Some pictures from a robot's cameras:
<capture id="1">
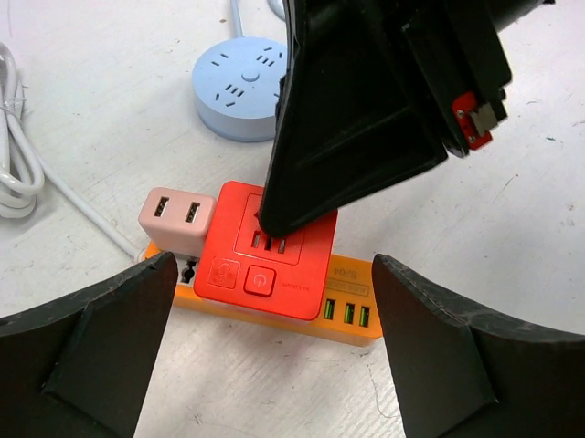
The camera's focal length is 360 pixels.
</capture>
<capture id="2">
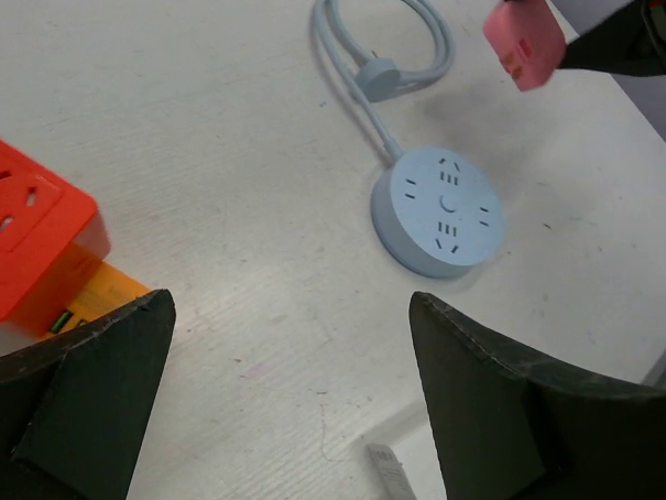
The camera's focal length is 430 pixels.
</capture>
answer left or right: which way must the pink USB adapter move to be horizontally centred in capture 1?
right
